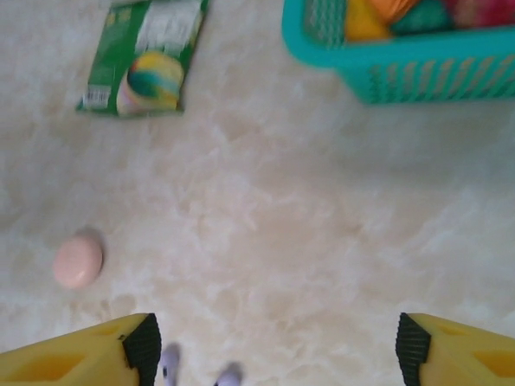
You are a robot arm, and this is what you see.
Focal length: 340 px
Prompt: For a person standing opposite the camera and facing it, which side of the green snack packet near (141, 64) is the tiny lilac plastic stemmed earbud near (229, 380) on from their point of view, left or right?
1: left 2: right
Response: 1

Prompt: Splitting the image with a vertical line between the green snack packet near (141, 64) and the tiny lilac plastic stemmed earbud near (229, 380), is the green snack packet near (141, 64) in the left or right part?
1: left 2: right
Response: 1

